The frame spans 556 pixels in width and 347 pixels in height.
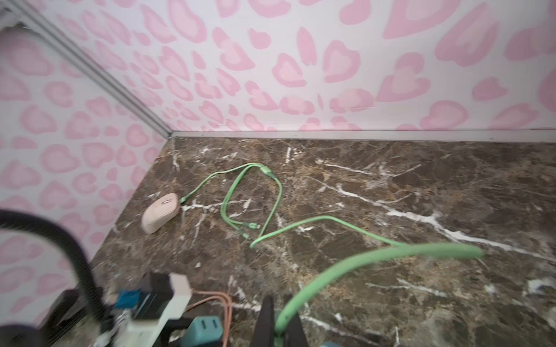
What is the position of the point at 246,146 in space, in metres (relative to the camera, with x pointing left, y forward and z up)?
(0.073, 0.484, 0.063)

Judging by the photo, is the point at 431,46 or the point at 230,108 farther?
the point at 230,108

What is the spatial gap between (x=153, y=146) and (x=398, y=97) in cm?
74.9

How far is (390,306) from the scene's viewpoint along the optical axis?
23.5 cm

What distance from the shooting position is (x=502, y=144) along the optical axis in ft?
0.87

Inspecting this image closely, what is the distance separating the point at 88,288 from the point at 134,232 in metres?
0.41

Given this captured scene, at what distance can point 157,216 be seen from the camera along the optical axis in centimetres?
45.0

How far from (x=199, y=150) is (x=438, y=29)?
21.22 inches

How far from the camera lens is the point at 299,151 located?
40.8cm

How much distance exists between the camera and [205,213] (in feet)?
1.42

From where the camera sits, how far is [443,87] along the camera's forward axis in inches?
10.78

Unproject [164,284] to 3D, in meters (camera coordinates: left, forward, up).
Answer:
(0.111, 0.193, -0.102)

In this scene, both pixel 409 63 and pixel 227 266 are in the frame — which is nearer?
pixel 409 63

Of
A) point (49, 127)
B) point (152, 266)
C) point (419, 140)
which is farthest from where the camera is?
point (49, 127)

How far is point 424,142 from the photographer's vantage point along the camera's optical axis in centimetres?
31.0

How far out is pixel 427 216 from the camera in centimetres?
26.3

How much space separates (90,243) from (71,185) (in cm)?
17.2
